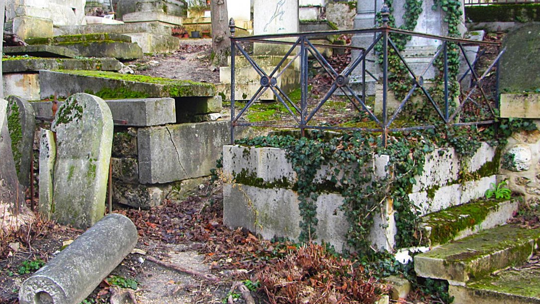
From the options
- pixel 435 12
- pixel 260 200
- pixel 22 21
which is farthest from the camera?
pixel 22 21

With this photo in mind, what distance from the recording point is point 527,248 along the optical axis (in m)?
4.79

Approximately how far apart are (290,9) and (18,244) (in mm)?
6242

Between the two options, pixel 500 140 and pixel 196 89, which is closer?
pixel 500 140

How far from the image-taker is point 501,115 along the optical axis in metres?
5.67

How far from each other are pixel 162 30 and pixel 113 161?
7.14 m

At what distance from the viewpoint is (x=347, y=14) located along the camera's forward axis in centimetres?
1375

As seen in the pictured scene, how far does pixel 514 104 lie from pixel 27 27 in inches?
363

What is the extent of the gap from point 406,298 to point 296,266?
2.72 feet

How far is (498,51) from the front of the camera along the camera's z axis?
607 cm

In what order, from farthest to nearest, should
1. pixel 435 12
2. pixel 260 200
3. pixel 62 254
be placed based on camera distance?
pixel 435 12 > pixel 260 200 > pixel 62 254

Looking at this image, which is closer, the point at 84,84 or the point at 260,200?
the point at 260,200

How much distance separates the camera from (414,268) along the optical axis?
170 inches

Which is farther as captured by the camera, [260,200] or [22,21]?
[22,21]

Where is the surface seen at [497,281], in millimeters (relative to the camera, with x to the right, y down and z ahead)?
(1584, 907, 4276)

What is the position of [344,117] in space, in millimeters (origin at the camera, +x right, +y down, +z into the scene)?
(787, -364, 6341)

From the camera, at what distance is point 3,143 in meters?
5.16

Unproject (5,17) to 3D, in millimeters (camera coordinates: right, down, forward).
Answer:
(-5325, -2715, 11545)

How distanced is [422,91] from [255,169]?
59.8 inches

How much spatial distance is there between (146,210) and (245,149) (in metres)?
1.69

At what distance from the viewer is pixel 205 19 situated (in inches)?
610

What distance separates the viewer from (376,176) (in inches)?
171

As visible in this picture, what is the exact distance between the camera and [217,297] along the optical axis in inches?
165
